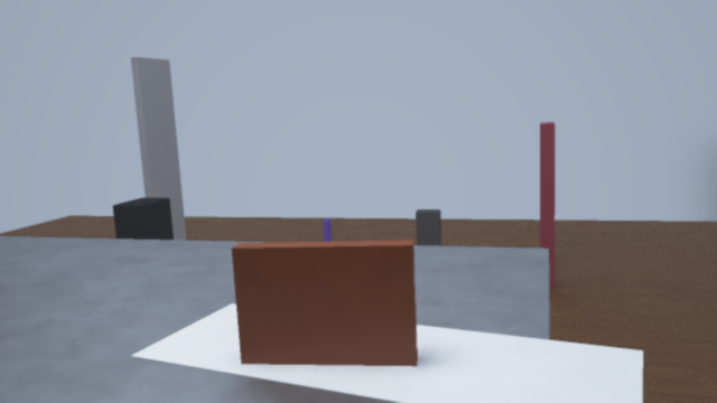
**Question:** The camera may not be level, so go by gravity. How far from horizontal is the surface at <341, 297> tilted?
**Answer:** 90°

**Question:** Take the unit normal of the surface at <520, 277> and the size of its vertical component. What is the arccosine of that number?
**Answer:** 0°

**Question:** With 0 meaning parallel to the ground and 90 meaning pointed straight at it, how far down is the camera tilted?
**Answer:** 9°

